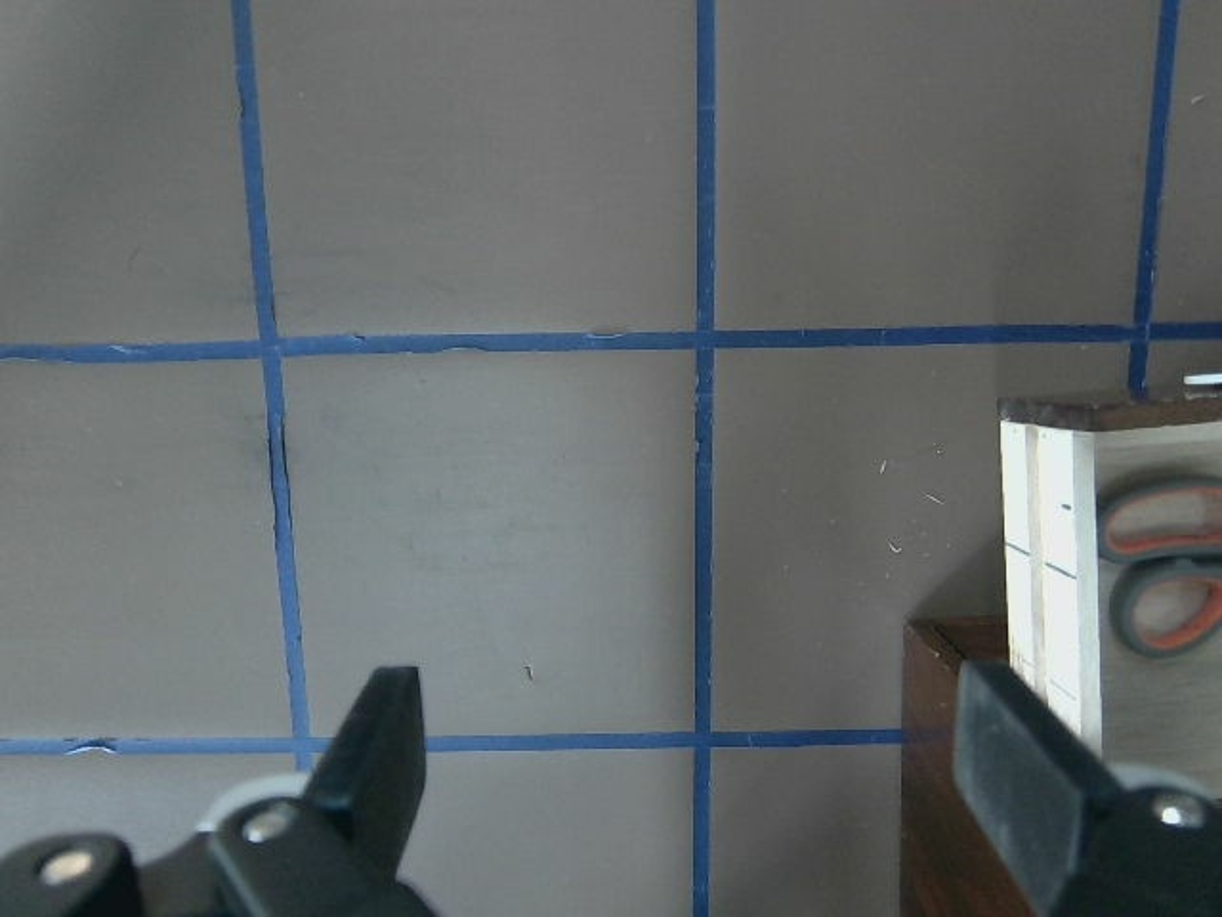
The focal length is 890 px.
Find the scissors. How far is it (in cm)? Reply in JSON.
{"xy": [1159, 530], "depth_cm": 38.1}
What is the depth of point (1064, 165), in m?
0.474
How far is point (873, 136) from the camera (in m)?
0.472
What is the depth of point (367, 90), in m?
0.468
